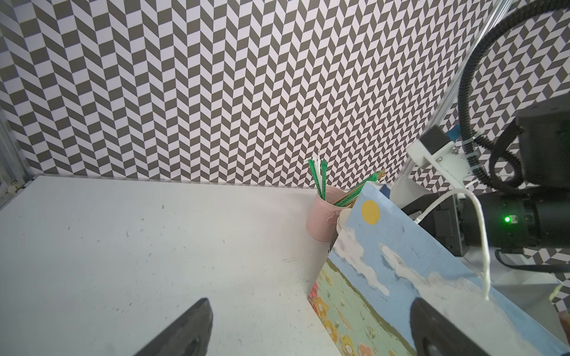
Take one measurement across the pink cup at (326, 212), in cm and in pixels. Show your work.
Physical size ≈ 15.0 cm
Opposite edges: (316, 239), (336, 187)
Size in pixels = √((336 - 316)² + (239 - 187)²) = 56 px
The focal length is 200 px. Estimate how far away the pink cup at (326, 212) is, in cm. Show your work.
Depth = focal length × physical size / size in pixels = 200 × 15.0 / 56 = 53.6 cm
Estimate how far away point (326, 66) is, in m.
0.57
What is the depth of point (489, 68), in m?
0.69
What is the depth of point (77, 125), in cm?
45.0
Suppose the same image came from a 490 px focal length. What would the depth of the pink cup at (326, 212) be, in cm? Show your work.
Depth = focal length × physical size / size in pixels = 490 × 15.0 / 56 = 131.2 cm
